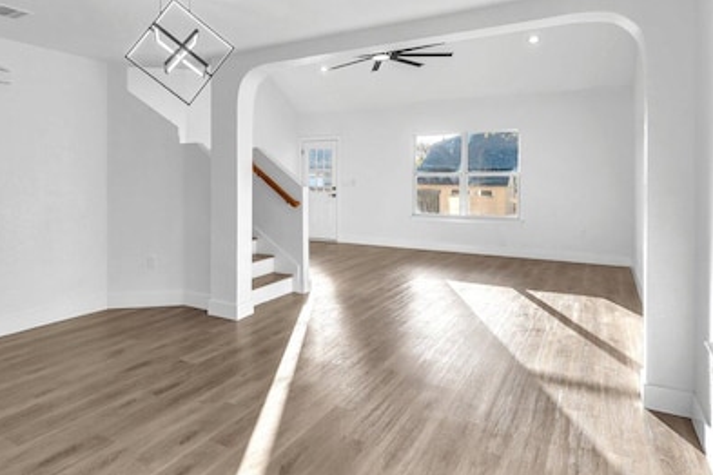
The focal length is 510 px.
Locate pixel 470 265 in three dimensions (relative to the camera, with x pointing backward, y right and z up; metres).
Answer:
(-7.49, 1.54, -0.35)

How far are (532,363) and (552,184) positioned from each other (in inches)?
194

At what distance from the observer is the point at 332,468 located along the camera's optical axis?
7.64ft

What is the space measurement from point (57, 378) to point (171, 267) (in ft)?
6.22

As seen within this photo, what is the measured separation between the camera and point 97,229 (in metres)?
4.63

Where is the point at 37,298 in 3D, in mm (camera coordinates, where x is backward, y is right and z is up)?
(-4146, -2801, -537)

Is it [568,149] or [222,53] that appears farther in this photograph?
[568,149]

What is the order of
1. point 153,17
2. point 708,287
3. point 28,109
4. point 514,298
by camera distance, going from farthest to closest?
1. point 514,298
2. point 28,109
3. point 153,17
4. point 708,287

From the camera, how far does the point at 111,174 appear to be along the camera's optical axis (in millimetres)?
4676

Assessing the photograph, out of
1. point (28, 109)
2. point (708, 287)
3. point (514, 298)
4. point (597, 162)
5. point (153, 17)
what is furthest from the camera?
point (597, 162)

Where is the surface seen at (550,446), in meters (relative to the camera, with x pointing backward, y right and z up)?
(-2.67, 0.88, -0.96)

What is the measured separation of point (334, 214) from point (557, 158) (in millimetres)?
3873

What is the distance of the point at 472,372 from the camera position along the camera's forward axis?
3.57m

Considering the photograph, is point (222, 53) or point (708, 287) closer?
point (708, 287)

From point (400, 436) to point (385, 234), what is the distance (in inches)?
264

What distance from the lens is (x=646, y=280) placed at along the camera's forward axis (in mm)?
3143

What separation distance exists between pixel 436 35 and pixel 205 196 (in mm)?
2592

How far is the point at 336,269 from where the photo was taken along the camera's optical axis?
7.04 m

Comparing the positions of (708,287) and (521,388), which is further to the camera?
(521,388)

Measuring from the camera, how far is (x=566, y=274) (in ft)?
22.9

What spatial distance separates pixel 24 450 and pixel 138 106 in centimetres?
328

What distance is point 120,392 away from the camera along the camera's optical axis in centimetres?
296

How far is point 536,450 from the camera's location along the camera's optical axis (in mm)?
2625
